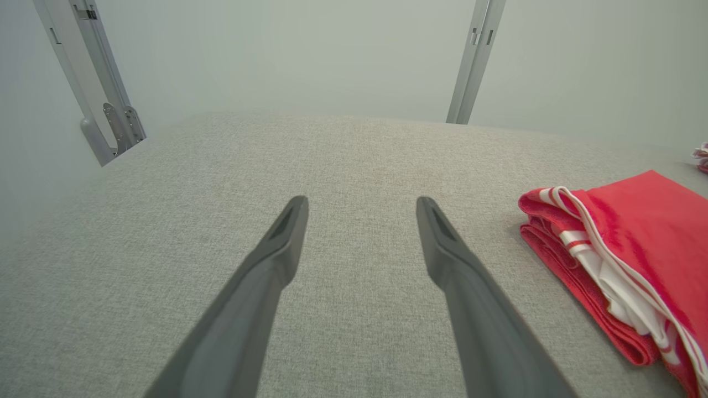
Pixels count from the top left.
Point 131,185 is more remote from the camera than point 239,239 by 5.8 cm.
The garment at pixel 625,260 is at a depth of 19.2 cm.
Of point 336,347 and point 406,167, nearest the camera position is point 336,347.
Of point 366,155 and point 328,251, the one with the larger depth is point 366,155.
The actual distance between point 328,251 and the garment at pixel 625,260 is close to 22.7 cm.
